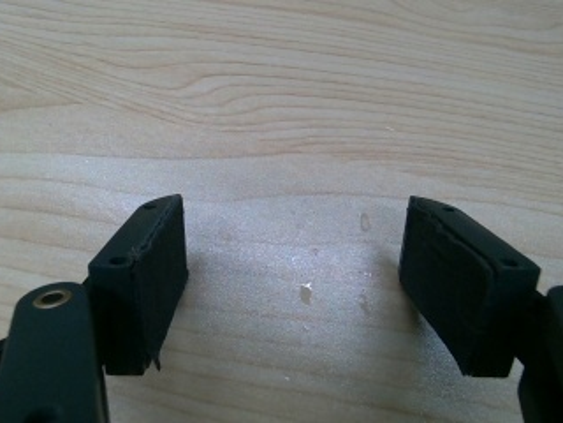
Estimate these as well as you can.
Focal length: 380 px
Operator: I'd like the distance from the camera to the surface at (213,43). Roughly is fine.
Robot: 15 centimeters
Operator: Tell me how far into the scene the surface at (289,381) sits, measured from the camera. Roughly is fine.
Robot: 9 centimeters
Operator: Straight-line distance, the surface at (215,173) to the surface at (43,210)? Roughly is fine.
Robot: 5 centimeters
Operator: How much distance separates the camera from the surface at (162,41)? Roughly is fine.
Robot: 15 centimeters
